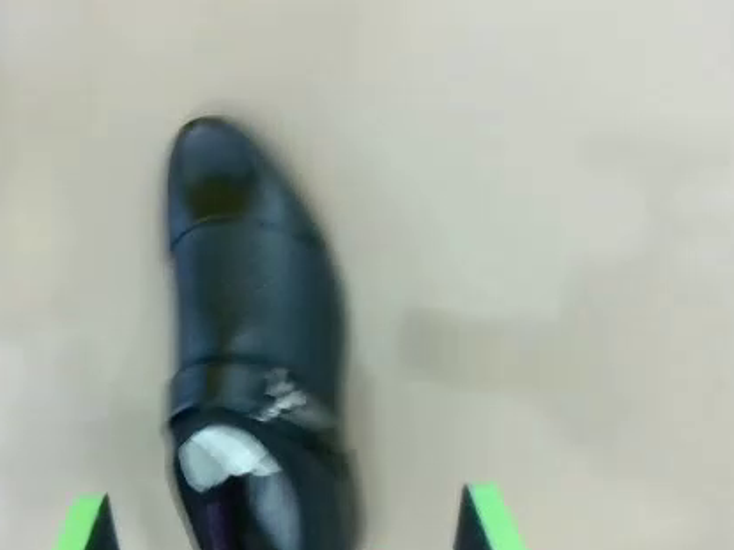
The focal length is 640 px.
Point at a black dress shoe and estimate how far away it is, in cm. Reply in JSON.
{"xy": [264, 480], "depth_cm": 29.9}
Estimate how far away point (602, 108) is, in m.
0.290
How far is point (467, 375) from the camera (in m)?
0.335
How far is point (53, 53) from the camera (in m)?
0.407
